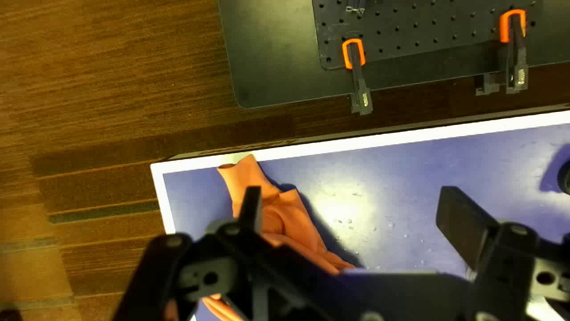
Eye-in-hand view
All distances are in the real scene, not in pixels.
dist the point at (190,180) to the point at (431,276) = 22.4 in
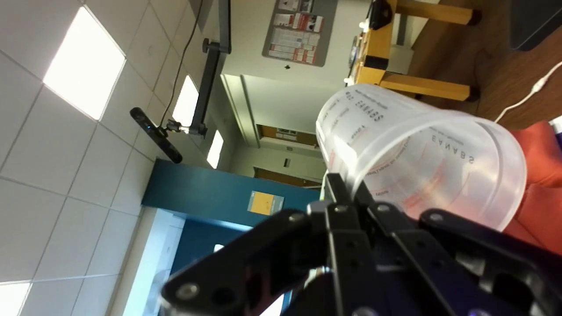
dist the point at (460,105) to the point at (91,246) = 119.1 in
